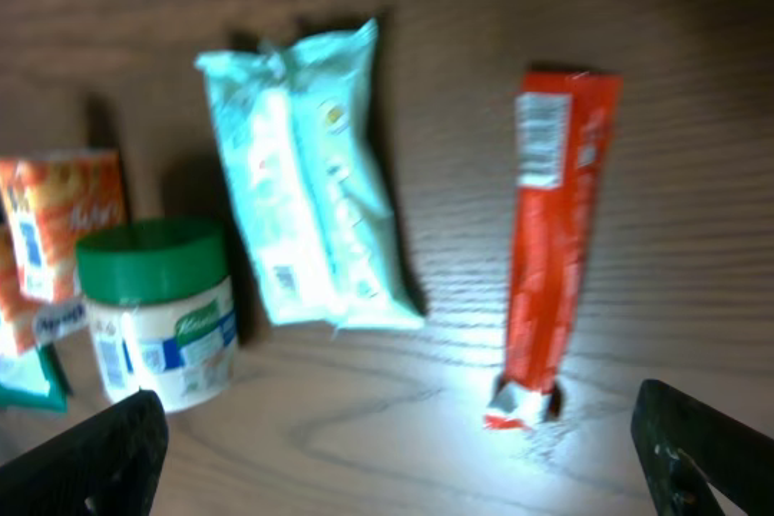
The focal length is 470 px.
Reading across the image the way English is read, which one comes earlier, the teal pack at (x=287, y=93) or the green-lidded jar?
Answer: The green-lidded jar.
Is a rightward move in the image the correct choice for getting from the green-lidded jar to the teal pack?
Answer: Yes.
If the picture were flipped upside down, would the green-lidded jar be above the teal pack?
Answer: Yes.
